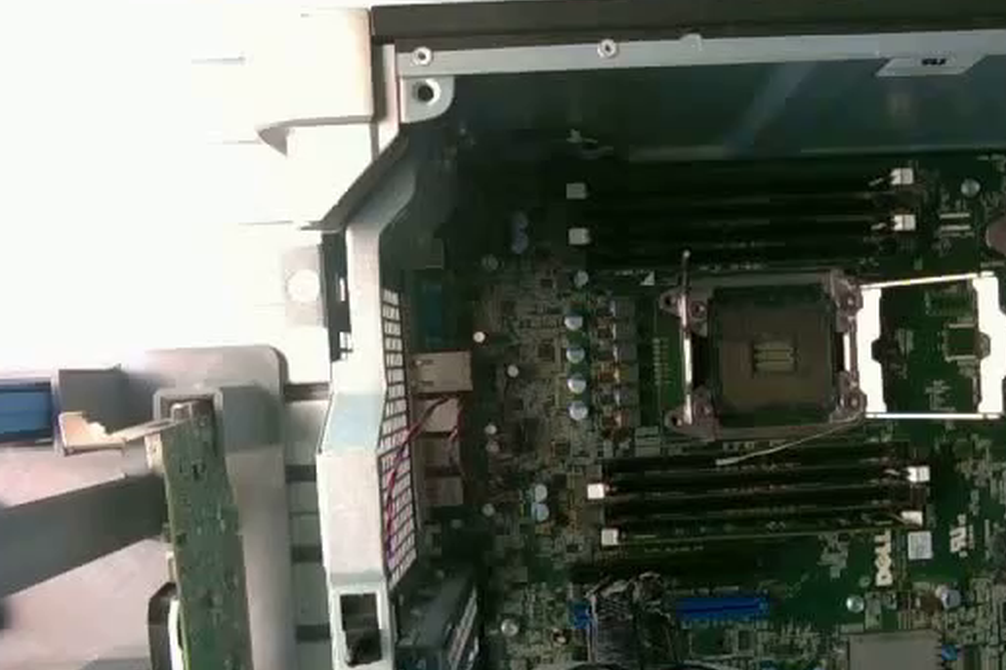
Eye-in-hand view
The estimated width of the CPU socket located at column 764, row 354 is eight centimetres.
